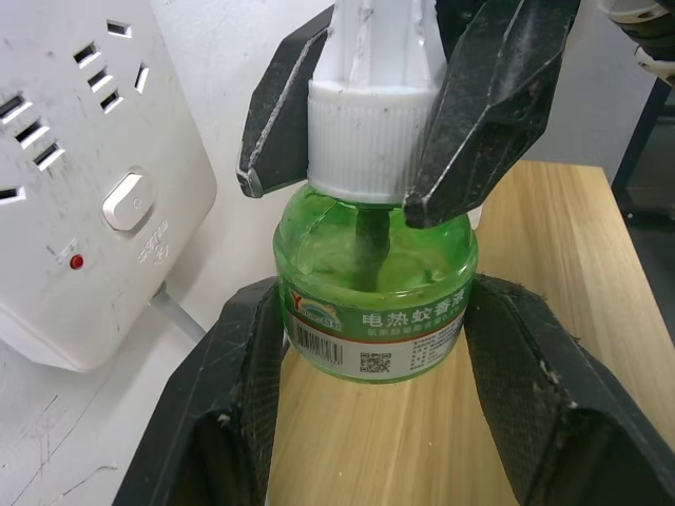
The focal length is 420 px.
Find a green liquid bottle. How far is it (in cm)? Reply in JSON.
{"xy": [375, 289], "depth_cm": 7.3}
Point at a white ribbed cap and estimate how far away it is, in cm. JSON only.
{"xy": [375, 81], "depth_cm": 6.1}
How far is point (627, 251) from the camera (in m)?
0.401
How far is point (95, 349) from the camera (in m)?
0.123
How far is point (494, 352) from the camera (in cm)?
7.7
